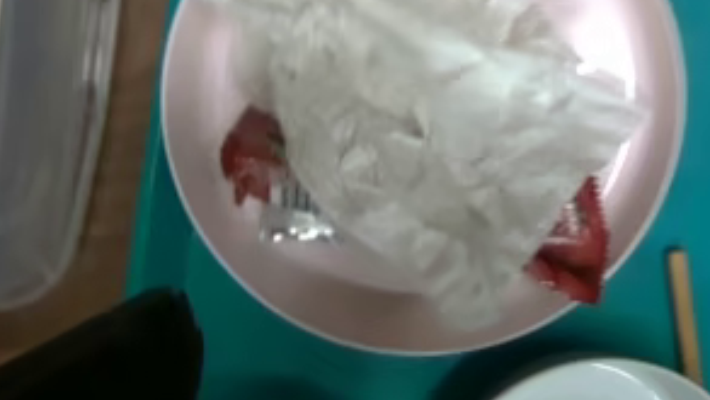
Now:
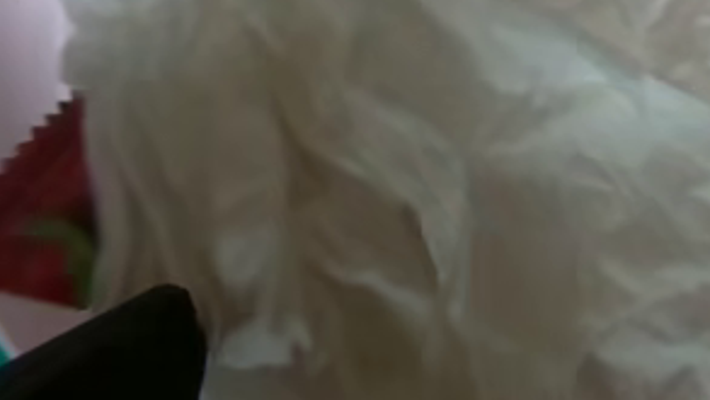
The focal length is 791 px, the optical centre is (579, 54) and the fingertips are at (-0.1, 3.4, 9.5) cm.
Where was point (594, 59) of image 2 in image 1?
[477, 46]
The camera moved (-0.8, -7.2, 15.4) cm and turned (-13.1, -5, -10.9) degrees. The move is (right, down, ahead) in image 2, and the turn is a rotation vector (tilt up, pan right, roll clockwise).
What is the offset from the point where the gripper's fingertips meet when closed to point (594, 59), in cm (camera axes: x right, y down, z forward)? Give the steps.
Match in image 1: (477, 46)
Lens distortion: small
Corrected for the turn = (477, 46) rotated by (13.1, 5, 10.9) degrees = (565, -150)
Parallax in y = -150 - 59 = -209 px
Pixels from centre = -150 - 54 = -204 px
Depth = (focal length · move down - pixels from centre · move ahead) / parallax = (791 · (-7.2) - (-204) · 15.4) / (-209) = (-5695.2 - (-3141.6)) / (-209) = -2553.6 / (-209) = 12.2 cm
Right of the camera = (x - centre x) · depth / focal length = (594 - 579) · 12.2 / 791 = 0.2 cm
Down from the camera = (y - centre y) · depth / focal length = (59 - 54) · 12.2 / 791 = 0.1 cm
Offset = (right, down, depth) - fingertips = (0.2, 0.1, 12.2) - (-0.1, 3.4, 9.5) = (0.3, -3.3, 2.7) cm
Between the fingers? no
